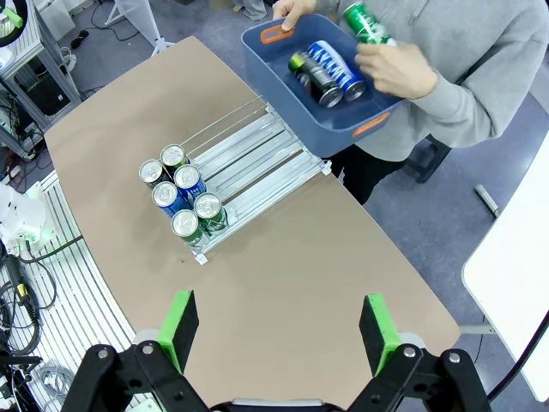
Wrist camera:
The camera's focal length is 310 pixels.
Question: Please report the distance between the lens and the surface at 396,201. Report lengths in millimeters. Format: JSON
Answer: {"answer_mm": 1719}

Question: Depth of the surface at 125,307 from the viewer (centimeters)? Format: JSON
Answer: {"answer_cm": 63.3}

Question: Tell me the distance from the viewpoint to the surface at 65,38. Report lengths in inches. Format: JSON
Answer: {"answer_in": 80.4}

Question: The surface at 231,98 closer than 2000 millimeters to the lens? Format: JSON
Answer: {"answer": true}

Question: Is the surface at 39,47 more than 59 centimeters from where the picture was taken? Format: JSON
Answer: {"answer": true}

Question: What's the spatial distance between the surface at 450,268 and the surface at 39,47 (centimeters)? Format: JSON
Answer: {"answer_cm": 265.1}

